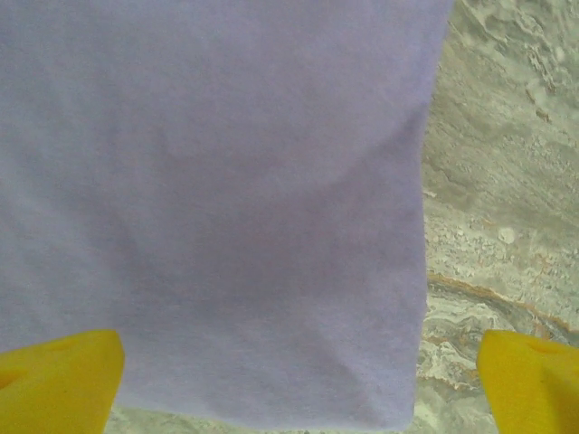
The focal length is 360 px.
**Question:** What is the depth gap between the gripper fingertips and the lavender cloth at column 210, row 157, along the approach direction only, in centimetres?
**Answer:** About 8 cm along the axis.

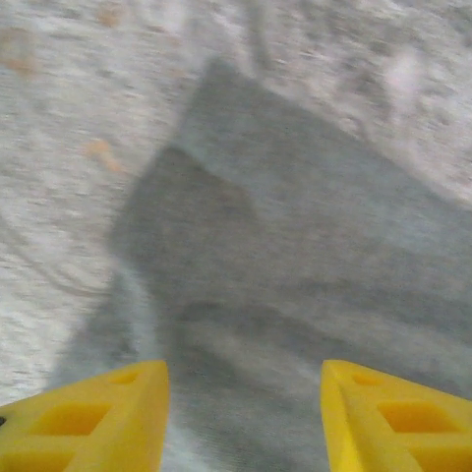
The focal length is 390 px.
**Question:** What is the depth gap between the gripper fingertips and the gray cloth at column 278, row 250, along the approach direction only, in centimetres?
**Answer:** About 6 cm along the axis.

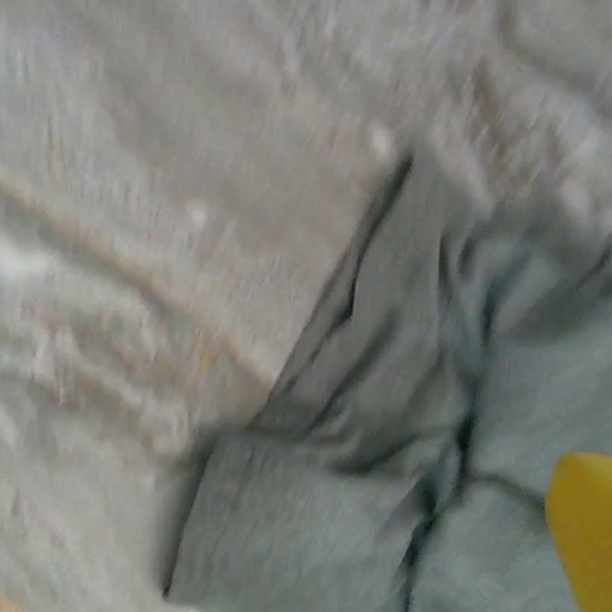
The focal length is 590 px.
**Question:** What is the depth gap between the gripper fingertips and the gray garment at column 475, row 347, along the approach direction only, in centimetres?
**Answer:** About 21 cm along the axis.

